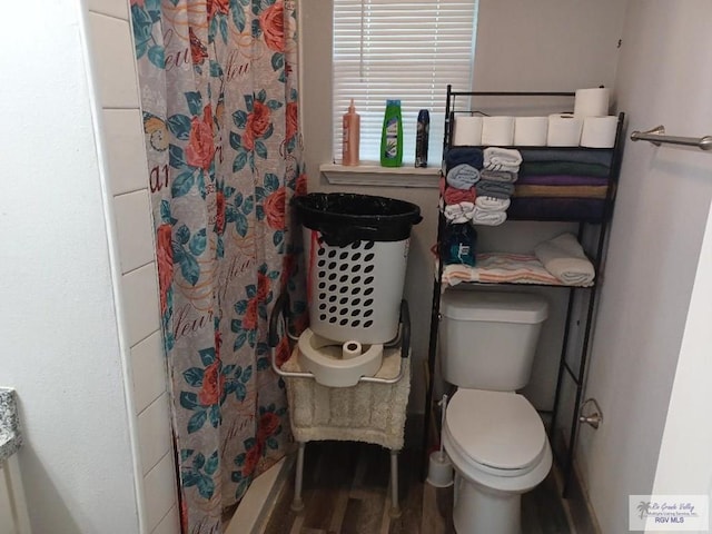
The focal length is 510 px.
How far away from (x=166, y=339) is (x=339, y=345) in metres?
0.98

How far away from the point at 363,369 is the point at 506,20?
4.44ft

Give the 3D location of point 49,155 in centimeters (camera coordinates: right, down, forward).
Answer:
(-49, -18, 83)

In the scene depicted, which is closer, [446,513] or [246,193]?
[246,193]

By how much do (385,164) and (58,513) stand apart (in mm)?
1529

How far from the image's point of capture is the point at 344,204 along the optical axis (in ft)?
6.70

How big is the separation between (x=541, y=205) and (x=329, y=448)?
134 cm

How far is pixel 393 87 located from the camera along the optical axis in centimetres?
204

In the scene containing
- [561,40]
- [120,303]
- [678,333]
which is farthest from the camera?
[561,40]

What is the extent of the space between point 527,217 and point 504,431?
0.71 metres

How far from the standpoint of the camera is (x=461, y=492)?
1790 millimetres

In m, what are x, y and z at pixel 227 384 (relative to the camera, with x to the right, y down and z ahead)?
(-0.42, 0.38, 1.67)

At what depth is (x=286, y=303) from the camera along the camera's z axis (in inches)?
78.8

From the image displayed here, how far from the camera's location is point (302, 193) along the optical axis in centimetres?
205

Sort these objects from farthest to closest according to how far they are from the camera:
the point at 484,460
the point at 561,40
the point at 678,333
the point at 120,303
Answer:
1. the point at 561,40
2. the point at 484,460
3. the point at 678,333
4. the point at 120,303

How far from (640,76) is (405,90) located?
0.82 metres

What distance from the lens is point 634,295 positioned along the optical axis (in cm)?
148

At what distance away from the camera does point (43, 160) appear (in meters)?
0.83

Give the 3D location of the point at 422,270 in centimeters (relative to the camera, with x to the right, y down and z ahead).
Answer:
(28, 2, 216)

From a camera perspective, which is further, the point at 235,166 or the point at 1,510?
the point at 235,166

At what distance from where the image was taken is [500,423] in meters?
1.74

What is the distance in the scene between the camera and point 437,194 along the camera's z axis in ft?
6.75

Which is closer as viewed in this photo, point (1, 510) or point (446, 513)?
point (1, 510)
